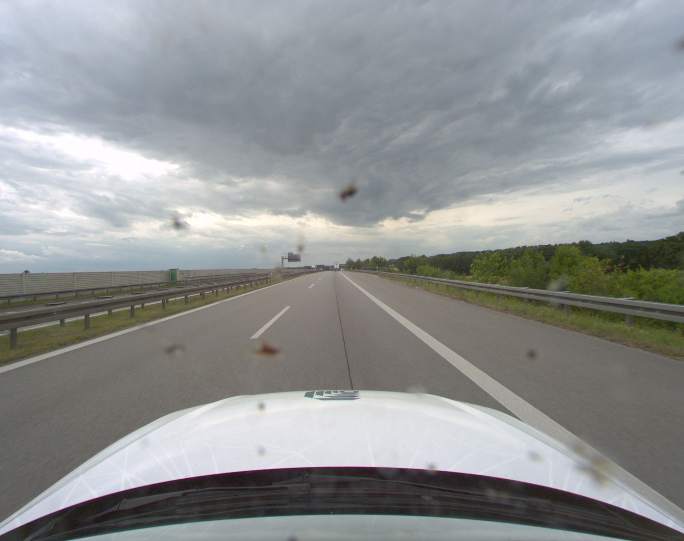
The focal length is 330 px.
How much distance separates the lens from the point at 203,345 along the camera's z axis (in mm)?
6691

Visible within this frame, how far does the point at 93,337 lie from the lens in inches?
304

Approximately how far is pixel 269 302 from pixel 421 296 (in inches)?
294

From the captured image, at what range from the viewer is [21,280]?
24.1m

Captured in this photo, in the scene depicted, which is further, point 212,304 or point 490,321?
point 212,304

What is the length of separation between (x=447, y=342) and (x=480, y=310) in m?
5.05

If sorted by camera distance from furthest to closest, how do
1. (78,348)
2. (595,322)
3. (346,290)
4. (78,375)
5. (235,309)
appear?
(346,290)
(235,309)
(595,322)
(78,348)
(78,375)

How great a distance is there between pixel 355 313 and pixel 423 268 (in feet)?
103

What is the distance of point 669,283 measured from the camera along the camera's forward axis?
11.9 metres

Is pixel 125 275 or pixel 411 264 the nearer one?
pixel 125 275

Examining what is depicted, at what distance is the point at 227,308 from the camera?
12.8 m

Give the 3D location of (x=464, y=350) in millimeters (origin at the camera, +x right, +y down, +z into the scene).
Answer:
(2178, 1400, 6099)

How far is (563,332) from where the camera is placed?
7.54m

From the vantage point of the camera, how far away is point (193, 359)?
5607 mm

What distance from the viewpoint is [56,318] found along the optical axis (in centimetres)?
712

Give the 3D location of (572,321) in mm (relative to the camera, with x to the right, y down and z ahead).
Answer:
(5576, 1209, 8403)

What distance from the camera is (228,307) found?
1332 centimetres

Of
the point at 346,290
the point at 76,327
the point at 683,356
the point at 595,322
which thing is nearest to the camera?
the point at 683,356

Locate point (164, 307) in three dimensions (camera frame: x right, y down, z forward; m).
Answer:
(-6.84, 1.39, 12.52)

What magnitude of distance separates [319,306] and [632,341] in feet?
29.3

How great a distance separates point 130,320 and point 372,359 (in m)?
8.53

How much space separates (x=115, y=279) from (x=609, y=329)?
40.8 m

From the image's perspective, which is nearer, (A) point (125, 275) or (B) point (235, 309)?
(B) point (235, 309)
